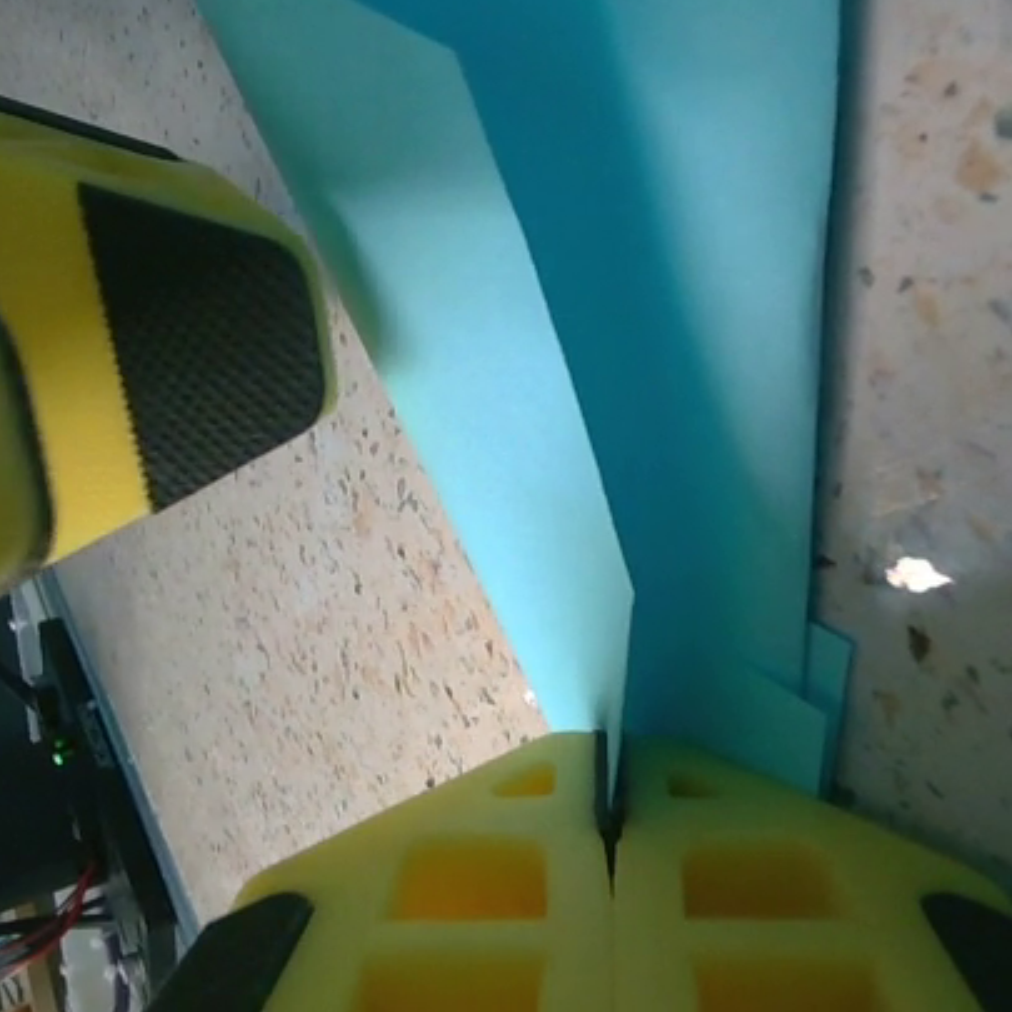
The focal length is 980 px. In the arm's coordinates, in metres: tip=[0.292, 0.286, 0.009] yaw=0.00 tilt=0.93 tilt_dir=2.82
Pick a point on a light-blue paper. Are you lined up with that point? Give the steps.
Light-blue paper: at (528, 46)
Going straight down, the gripper lands at: (663, 766)
Offset right in the picture ≈ -0.005 m
Offset up in the picture ≈ 0.067 m
Picture right, in the arm's axes = (cos(yaw), sin(yaw)) = (cos(0.00), sin(0.00)) = (1.000, 0.000)
Picture up, in the arm's axes = (-sin(yaw), cos(yaw)) = (0.000, 1.000)
Move = offset right · picture right + offset up · picture up = -0.005 · (1.000, 0.000) + 0.067 · (0.000, 1.000) = (-0.005, 0.067) m
Target = tip + move = (0.292, 0.286) + (-0.005, 0.067) = (0.287, 0.353) m
Length of the move = √((-0.005)² + 0.067²) = 0.067 m
Lined up (within 0.02 m)? 0.067 ≥ 0.02, so no
